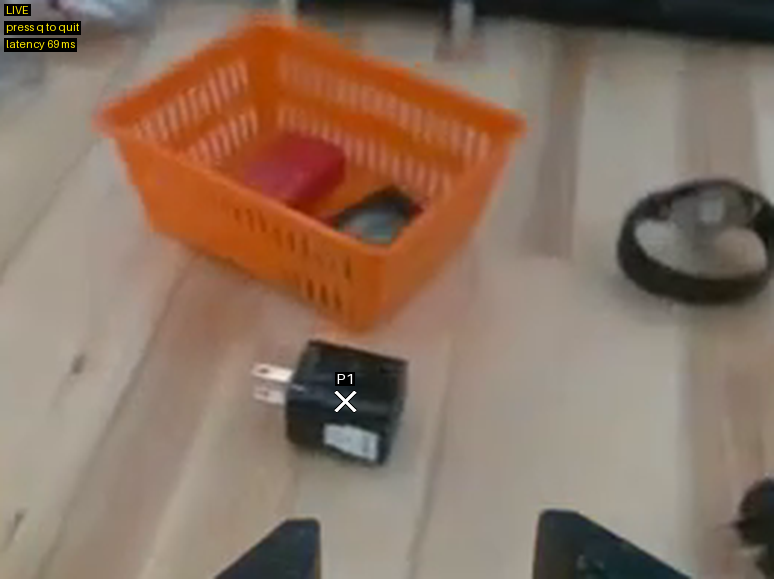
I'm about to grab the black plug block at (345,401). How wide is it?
3.8 cm
